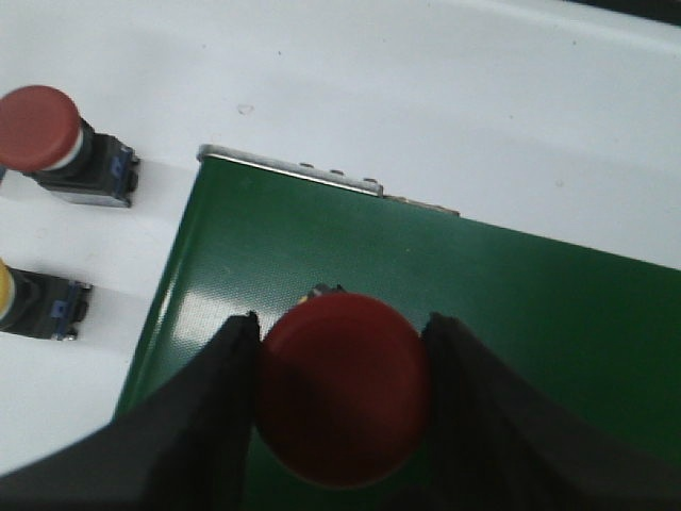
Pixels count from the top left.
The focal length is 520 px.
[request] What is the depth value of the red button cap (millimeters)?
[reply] 108 millimeters
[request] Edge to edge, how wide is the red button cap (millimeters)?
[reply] 36 millimeters
